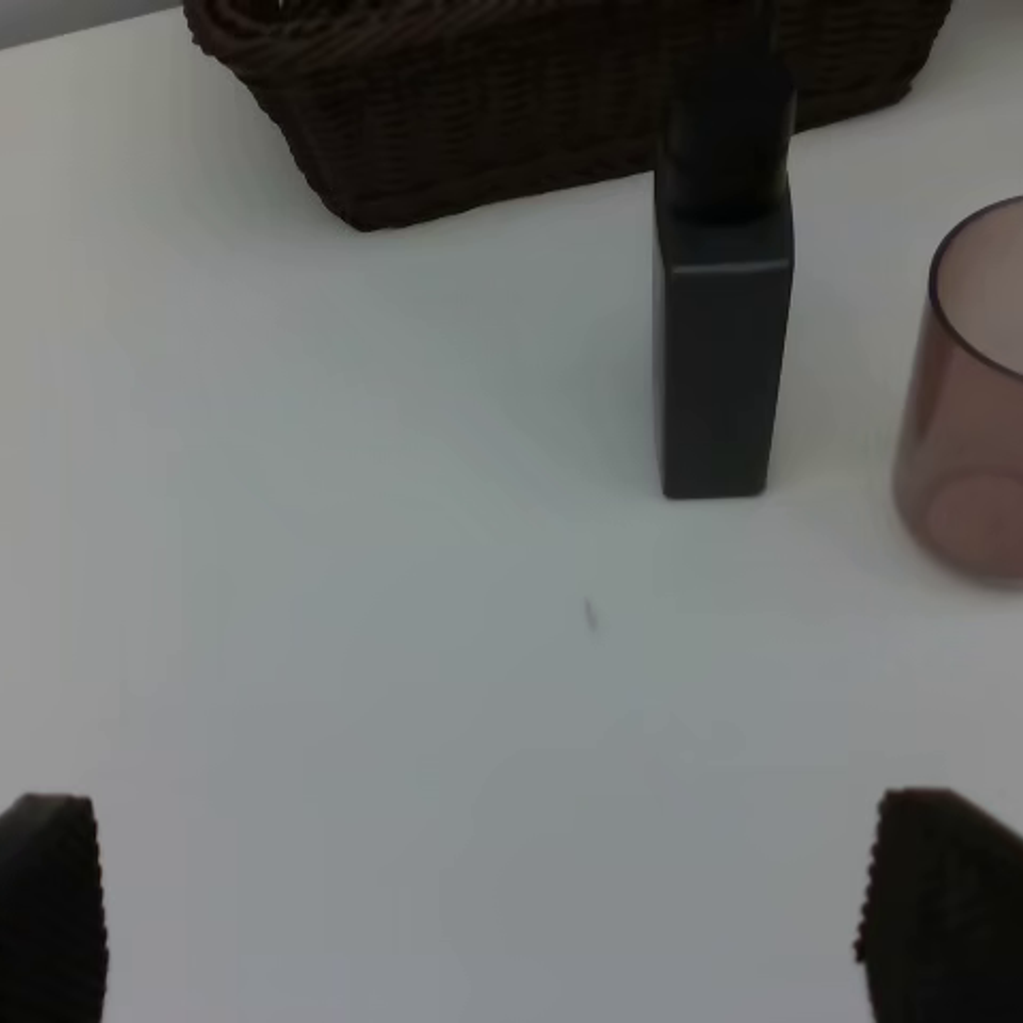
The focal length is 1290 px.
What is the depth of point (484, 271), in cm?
49.7
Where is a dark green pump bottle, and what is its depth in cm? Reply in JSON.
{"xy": [727, 318], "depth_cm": 35.6}
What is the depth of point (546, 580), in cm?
41.5
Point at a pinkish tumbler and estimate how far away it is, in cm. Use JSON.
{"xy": [1015, 395], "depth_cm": 31.6}
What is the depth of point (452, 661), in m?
0.401
